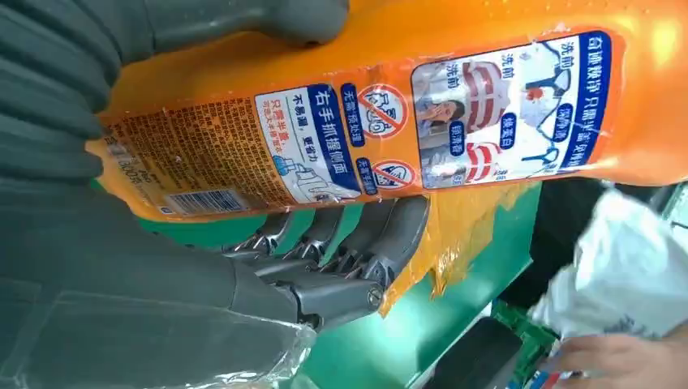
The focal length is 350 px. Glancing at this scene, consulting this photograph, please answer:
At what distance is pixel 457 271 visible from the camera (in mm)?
582

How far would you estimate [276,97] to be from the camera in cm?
11.2

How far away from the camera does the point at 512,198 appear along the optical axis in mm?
595

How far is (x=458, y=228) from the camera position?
19.87 inches

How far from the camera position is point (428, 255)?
478 mm

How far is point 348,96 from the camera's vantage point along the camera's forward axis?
108 mm

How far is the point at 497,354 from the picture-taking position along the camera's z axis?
2.525 ft

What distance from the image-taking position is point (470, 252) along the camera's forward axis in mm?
587
